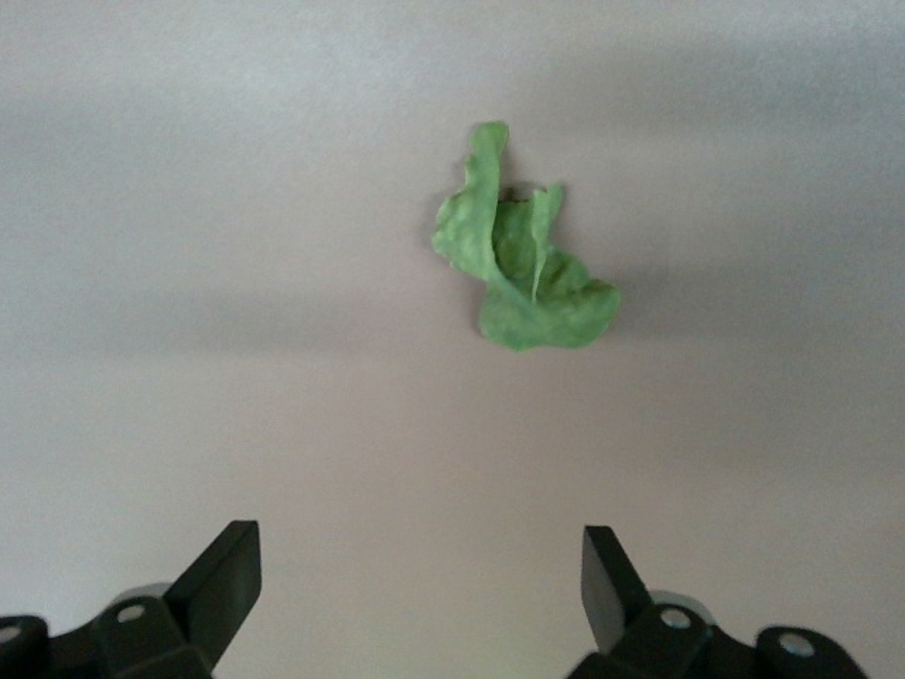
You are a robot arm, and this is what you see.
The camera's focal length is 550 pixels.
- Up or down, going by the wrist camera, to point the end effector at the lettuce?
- Up.
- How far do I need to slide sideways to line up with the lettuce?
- Right: 2.1in.
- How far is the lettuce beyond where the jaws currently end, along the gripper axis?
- 4.6in.
